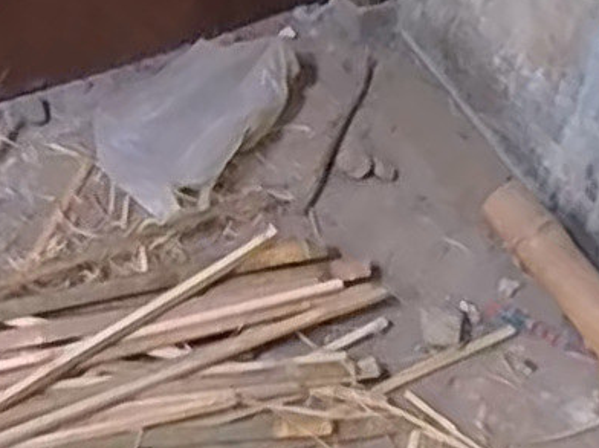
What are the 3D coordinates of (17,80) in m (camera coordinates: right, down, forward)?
(-0.422, -0.215, 1.504)

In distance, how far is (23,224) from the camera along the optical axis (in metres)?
1.357

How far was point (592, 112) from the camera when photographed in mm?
1218

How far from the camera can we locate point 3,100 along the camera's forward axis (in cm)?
151.1

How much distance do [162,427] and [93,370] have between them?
11.3 cm

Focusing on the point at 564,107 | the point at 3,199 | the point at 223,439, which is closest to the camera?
the point at 223,439

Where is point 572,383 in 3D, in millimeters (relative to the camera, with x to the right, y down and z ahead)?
(320, 187, 1208)

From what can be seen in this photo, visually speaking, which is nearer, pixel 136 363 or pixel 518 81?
pixel 136 363

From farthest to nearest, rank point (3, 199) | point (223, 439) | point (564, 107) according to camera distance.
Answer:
point (3, 199) > point (564, 107) > point (223, 439)

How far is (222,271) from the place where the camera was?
1247 mm

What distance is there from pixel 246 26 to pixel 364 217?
1.453 feet

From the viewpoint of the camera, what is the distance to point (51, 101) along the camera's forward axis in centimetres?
152.1

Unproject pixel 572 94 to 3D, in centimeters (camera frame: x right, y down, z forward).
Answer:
(32.6, -15.5, 124.3)

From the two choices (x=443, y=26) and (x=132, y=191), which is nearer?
(x=132, y=191)

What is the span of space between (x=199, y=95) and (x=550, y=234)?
0.521 metres

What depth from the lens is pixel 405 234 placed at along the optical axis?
1345 mm

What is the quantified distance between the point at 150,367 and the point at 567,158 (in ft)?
1.901

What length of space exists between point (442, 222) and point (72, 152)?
53.4 cm

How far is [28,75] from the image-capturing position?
1509mm

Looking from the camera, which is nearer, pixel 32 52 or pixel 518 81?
pixel 518 81

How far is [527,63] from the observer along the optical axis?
1.310 metres

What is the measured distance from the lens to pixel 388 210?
1.376 metres

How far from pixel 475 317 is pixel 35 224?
1.944ft
